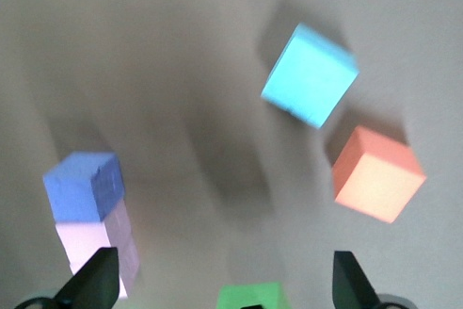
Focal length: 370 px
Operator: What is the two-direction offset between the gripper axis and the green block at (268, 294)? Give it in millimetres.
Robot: Aligning the claw with the green block at (268, 294) in the gripper's frame takes 25mm right and 74mm down.
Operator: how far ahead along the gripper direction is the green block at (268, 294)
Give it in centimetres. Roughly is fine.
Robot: Measured along the approach axis, the fingertips are short of the green block at (268, 294) by 11cm.
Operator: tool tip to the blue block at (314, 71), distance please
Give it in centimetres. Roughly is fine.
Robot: From the end effector fingertips to the blue block at (314, 71) it is 19cm.
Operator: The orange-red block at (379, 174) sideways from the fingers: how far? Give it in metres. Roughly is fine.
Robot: Taken left-right from the claw, the orange-red block at (379, 174) is located 0.13m right.
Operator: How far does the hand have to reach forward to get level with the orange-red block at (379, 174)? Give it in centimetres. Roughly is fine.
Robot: The approach-axis offset between the TCP and the orange-red block at (379, 174) is 17cm.
